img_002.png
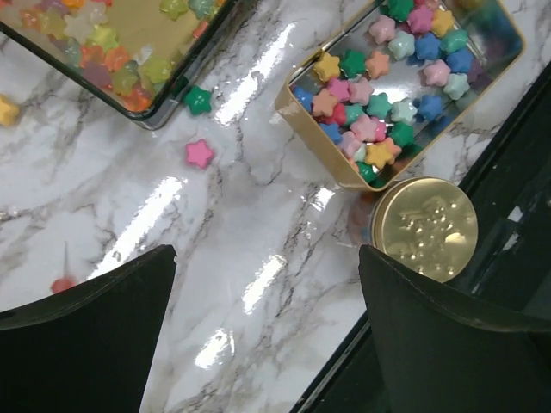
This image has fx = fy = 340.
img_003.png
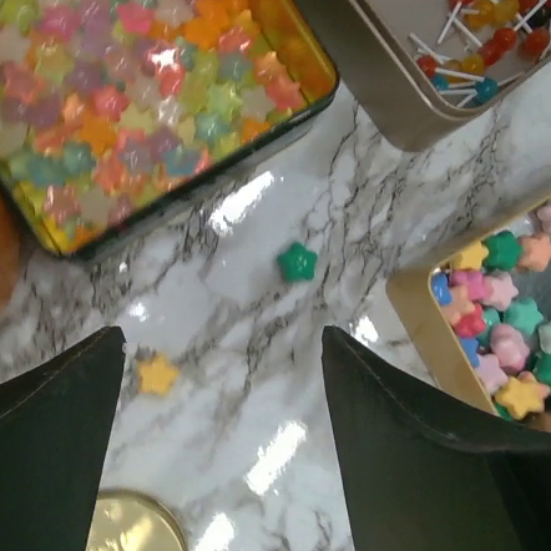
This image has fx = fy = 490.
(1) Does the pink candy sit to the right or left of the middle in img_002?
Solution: right
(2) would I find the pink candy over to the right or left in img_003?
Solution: right
